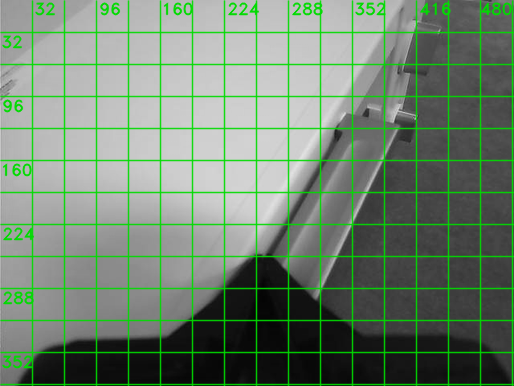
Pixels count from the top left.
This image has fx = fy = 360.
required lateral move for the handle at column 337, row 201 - right
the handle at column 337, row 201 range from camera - 6 in
